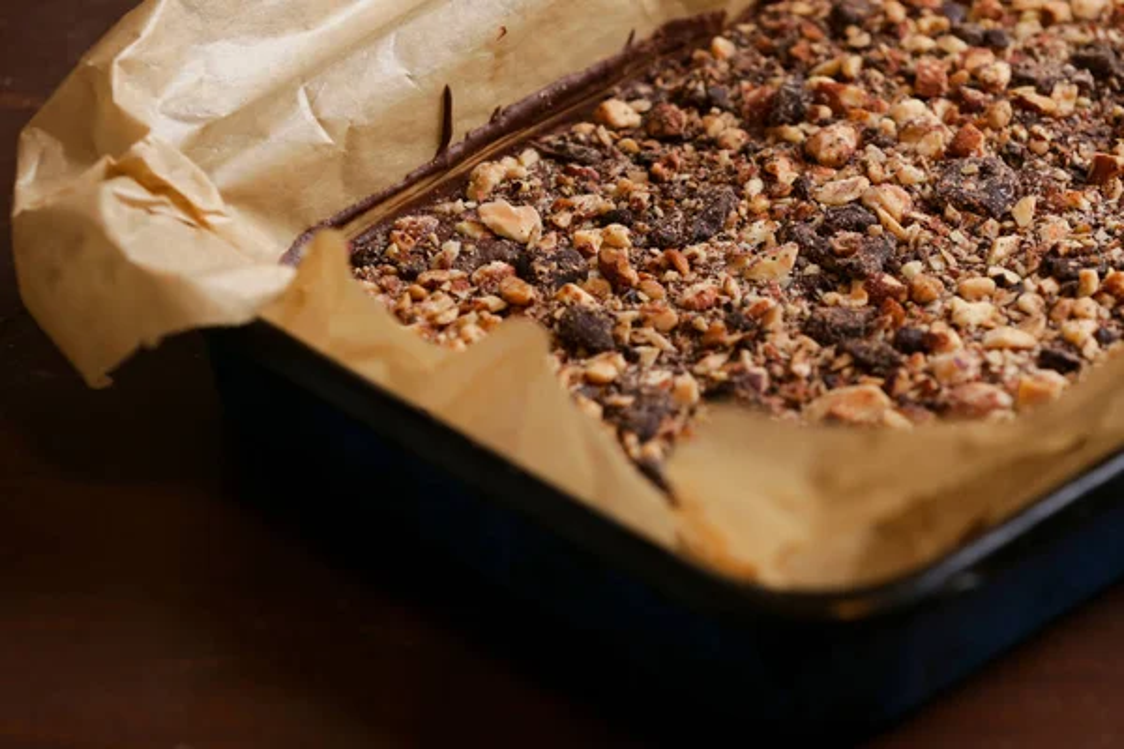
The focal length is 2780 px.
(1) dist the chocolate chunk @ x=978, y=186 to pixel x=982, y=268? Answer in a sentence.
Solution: Measured point to point, the chocolate chunk @ x=978, y=186 and pixel x=982, y=268 are 27 mm apart.
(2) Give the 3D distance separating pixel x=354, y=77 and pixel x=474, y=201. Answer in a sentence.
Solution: The direct distance between pixel x=354, y=77 and pixel x=474, y=201 works out to 37 mm.
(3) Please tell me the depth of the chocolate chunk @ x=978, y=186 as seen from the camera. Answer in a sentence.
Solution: Looking through the camera, the chocolate chunk @ x=978, y=186 is about 583 mm away.
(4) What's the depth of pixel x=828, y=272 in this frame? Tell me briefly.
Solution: The distance between the lens and pixel x=828, y=272 is 562 mm.
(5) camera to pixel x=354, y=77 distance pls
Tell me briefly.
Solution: The picture puts pixel x=354, y=77 at a depth of 593 mm.
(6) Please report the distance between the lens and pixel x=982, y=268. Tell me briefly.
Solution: Measured from the camera, pixel x=982, y=268 is 563 mm away.
